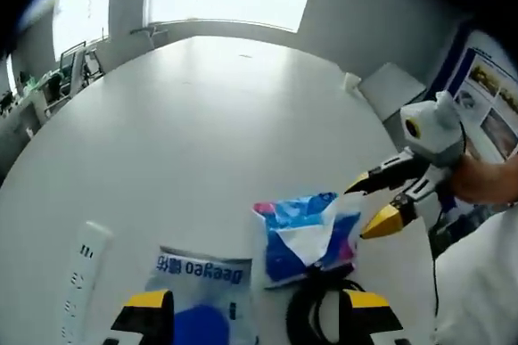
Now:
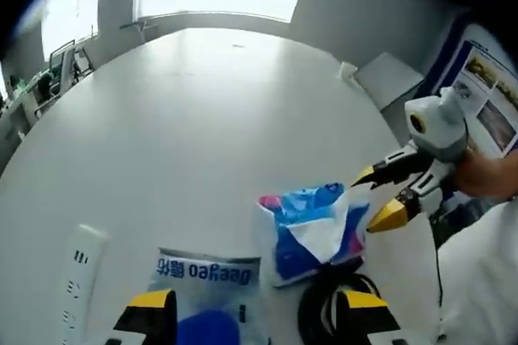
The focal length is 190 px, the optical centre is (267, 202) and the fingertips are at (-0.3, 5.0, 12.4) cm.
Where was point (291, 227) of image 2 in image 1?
[280, 232]
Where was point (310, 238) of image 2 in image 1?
[298, 243]
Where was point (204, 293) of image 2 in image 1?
[198, 289]
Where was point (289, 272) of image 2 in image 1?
[278, 274]
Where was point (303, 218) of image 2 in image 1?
[294, 224]
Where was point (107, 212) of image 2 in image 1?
[113, 211]
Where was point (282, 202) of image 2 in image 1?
[275, 209]
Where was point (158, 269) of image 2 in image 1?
[157, 265]
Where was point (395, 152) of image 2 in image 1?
[391, 158]
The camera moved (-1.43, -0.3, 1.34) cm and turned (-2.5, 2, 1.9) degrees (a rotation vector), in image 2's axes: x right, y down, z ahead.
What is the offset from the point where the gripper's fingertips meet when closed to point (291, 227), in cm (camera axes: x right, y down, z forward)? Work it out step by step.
Same point in image 1: (280, 232)
Lens distortion: small
Without the rotation = (280, 232) rotated by (2.5, -2, -1.9) degrees = (274, 223)
Disparity in x = 274 - 291 = -17 px
Pixels from centre = 274 - 267 = 7 px
Depth = (focal length · move right - pixels from centre · move ahead) / disparity = (190 · (-1.43) - 7 · 1.34) / (-17) = (-271.7 - 9.38) / (-17) = -281.08 / (-17) = 16.5 cm
Right of the camera = (x - centre x) · depth / focal length = (291 - 267) · 16.5 / 190 = 2.1 cm
Down from the camera = (y - centre y) · depth / focal length = (227 - 202) · 16.5 / 190 = 2.2 cm
Offset = (right, down, depth) - fingertips = (2.1, 2.2, 16.5) - (-0.3, 5.0, 12.4) = (2.4, -2.8, 4.1) cm
Would closing now pinch that exact spot? no
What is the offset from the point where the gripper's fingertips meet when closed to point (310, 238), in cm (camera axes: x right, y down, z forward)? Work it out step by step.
Same point in image 1: (298, 243)
Lens distortion: small
Without the rotation = (298, 243) rotated by (2.5, -2, -1.9) degrees = (292, 233)
Disparity in x = 292 - 310 = -18 px
Pixels from centre = 292 - 267 = 25 px
Depth = (focal length · move right - pixels from centre · move ahead) / disparity = (190 · (-1.43) - 25 · 1.34) / (-18) = (-271.7 - 33.5) / (-18) = -305.2 / (-18) = 17.0 cm
Right of the camera ≈ 4.0 cm
Down from the camera ≈ 3.4 cm
Offset = (right, down, depth) - fingertips = (4.0, 3.4, 17.0) - (-0.3, 5.0, 12.4) = (4.3, -1.6, 4.6) cm
Would closing now pinch that exact spot? no
